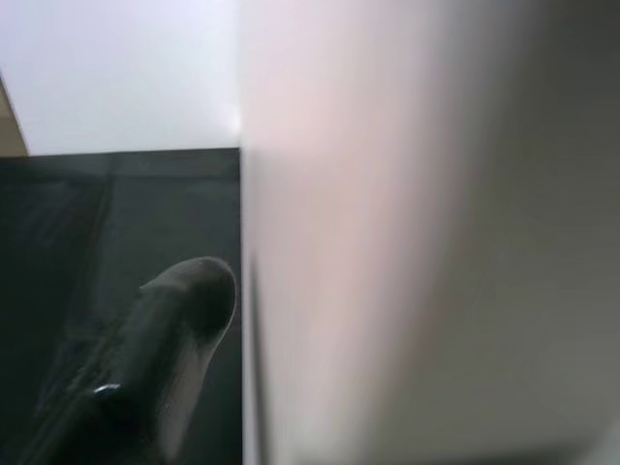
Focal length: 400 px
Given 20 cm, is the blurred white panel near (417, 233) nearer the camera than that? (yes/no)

yes

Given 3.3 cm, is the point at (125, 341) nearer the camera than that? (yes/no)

no

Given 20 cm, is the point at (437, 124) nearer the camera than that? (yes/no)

yes

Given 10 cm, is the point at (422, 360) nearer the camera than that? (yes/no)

yes

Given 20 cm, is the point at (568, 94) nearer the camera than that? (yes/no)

yes

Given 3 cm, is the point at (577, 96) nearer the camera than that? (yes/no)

no

